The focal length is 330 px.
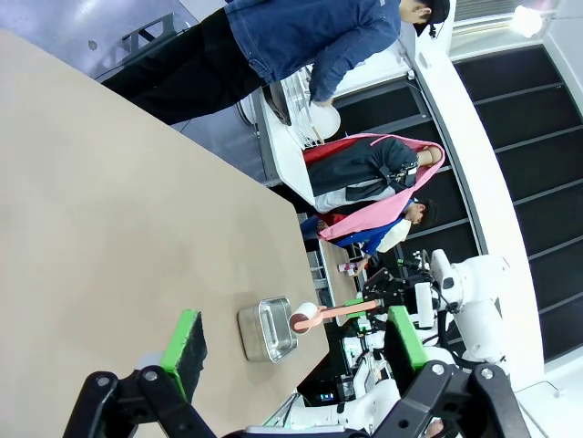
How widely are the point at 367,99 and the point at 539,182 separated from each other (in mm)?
3029

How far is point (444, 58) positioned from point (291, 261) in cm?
505.9

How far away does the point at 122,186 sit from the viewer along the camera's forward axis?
1.398 feet

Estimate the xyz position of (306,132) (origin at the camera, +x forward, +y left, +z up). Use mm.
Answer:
(1915, -95, 541)

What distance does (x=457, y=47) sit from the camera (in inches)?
171.43

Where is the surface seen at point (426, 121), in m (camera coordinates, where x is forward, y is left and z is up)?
(4.696, -2.120, 1.588)

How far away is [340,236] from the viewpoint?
242.6 centimetres

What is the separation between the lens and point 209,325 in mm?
532

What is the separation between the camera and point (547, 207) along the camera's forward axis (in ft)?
12.773

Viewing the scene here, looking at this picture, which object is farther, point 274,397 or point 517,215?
point 517,215

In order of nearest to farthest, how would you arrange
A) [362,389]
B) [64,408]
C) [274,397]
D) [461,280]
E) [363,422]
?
[64,408] < [461,280] < [274,397] < [363,422] < [362,389]

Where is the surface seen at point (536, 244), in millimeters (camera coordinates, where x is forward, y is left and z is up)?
(3900, -3606, -292)

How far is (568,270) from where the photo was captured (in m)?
3.691

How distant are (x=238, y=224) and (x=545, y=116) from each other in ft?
18.296

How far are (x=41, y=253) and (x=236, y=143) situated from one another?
2874mm

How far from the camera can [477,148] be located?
4259mm

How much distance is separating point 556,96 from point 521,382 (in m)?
4.579

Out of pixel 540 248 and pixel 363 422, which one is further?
pixel 540 248

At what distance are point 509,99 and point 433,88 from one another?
1317 millimetres

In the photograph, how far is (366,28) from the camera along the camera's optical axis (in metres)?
0.908

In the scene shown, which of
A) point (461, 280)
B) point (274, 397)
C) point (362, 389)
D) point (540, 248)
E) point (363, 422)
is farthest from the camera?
point (540, 248)

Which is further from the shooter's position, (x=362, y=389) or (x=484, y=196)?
(x=484, y=196)

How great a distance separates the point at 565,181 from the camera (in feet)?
12.555
